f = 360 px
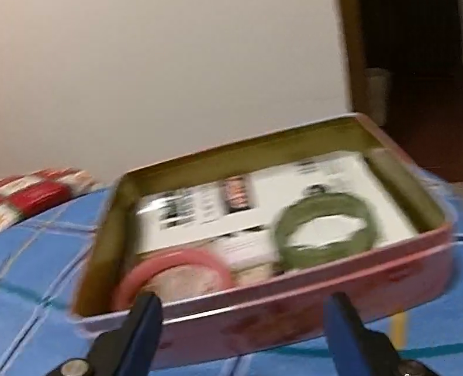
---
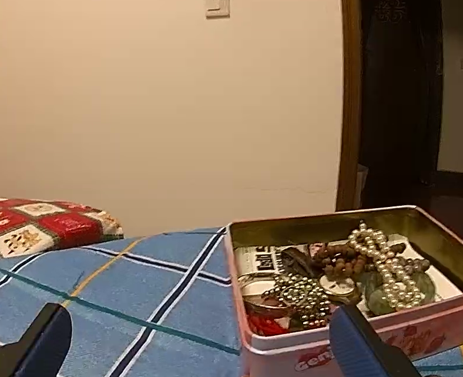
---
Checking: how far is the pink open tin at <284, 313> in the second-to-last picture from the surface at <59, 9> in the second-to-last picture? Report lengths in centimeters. 150.0 cm.
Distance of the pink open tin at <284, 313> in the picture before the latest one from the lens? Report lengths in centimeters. 15.8 cm.
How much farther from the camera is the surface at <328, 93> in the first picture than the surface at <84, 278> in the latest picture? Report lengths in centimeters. 90.1 cm.
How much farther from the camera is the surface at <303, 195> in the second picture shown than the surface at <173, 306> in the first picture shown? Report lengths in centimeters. 119.9 cm.
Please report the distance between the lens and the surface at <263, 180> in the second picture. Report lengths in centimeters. 136.3 cm.
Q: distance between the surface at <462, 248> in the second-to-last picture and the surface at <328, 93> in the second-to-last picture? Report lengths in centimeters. 109.8 cm.
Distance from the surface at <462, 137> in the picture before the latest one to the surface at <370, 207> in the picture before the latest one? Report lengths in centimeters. 181.0 cm.
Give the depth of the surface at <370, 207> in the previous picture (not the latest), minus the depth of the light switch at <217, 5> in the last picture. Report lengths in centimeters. -97.1 cm.
